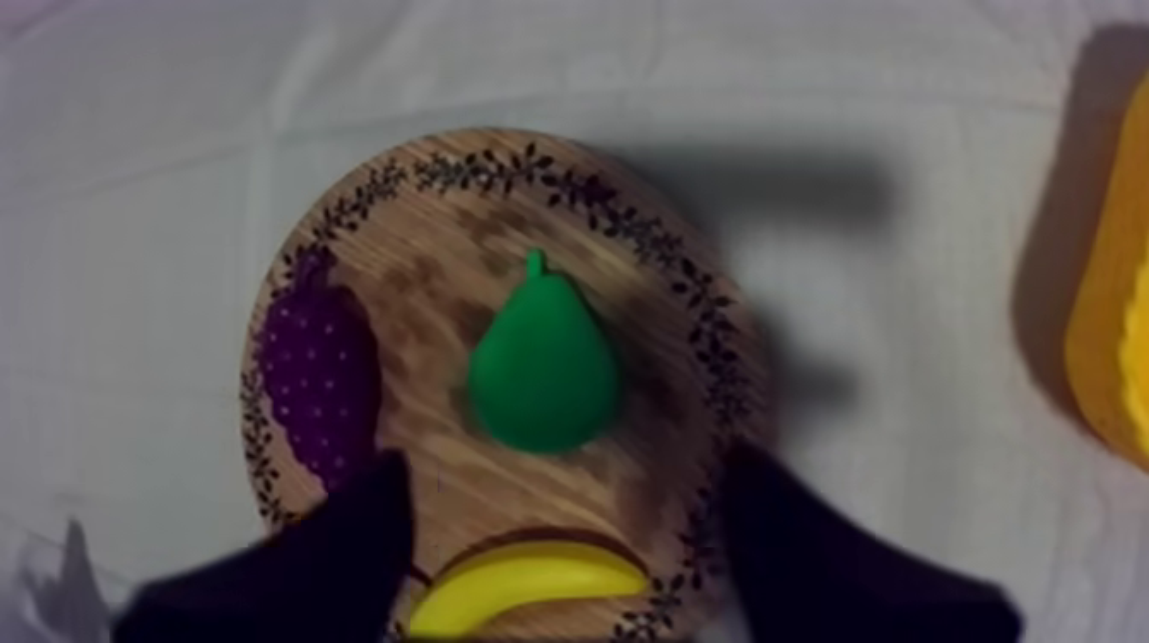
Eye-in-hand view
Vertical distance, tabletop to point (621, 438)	0.0 cm
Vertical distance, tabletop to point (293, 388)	4.7 cm
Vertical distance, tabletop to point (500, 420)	4.9 cm
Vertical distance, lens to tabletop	30.5 cm
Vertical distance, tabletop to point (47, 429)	0.0 cm
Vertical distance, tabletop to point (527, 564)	3.2 cm
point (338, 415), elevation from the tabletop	3.7 cm
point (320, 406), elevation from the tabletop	4.2 cm
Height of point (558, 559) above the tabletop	2.9 cm
